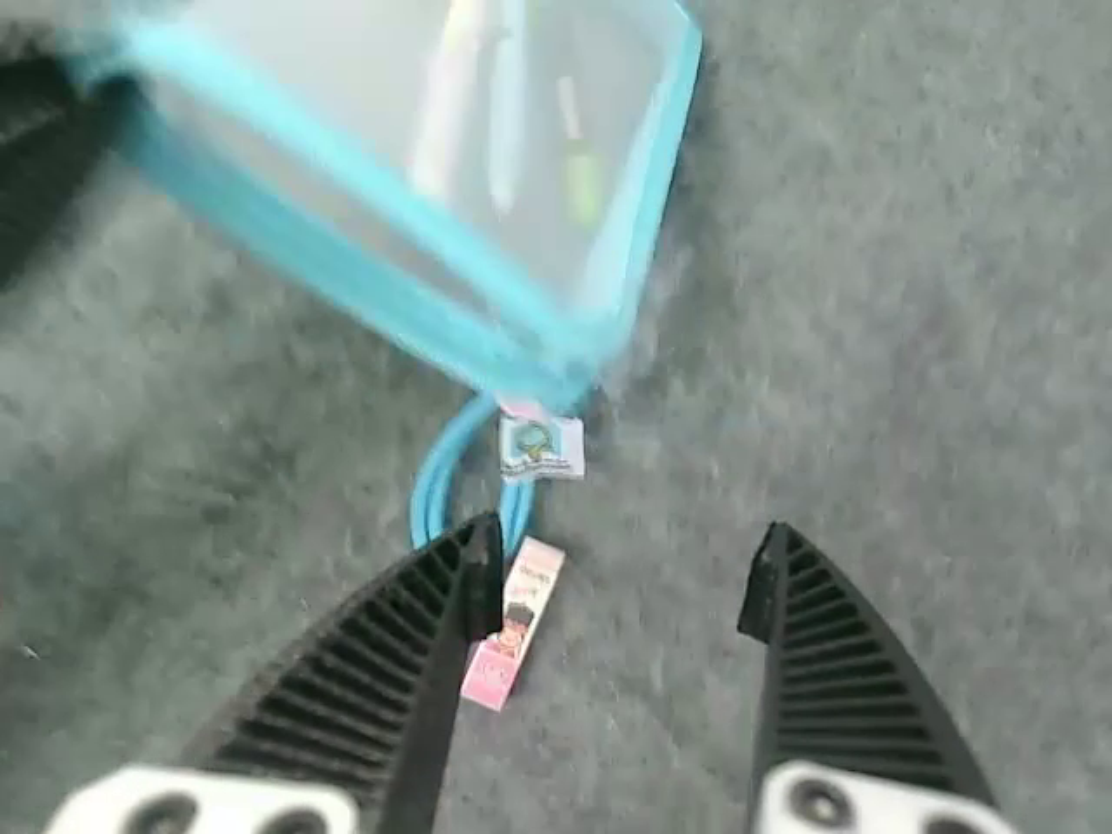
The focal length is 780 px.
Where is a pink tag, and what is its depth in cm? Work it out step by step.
Location: (499, 655)
Edges: (479, 702), (546, 545)
Size in pixels = sqrt((546 - 479)^2 + (702 - 545)^2) = 171 px
Real size ≈ 5.8 cm
Depth = focal length * real size / size in pixels = 780 * 5.8 / 171 = 26.5 cm
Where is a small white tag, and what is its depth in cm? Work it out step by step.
Location: (534, 447)
Edges: (501, 448), (582, 448)
Size in pixels = 582 - 501 = 81 px
Real size ≈ 3.1 cm
Depth = focal length * real size / size in pixels = 780 * 3.1 / 81 = 29.9 cm
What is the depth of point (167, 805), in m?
0.071
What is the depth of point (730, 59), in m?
0.330
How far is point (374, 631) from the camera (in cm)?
10.0
